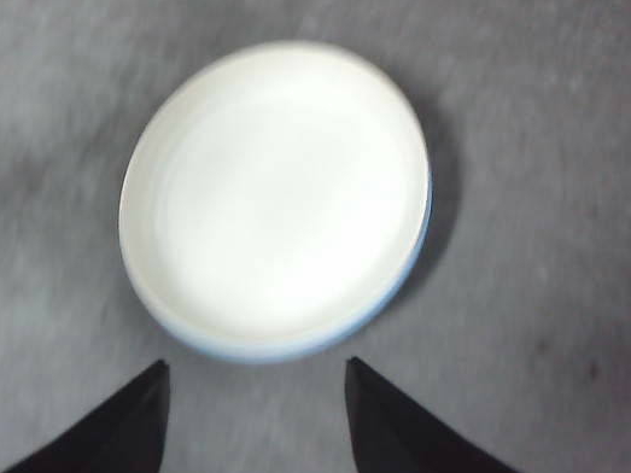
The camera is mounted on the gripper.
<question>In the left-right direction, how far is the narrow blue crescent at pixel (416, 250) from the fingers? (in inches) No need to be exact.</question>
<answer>3 in right.</answer>
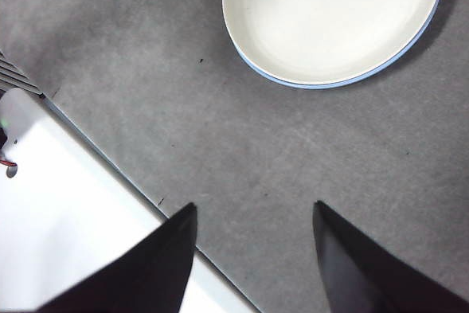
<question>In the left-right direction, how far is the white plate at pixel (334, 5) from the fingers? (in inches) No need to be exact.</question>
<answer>3 in right.</answer>
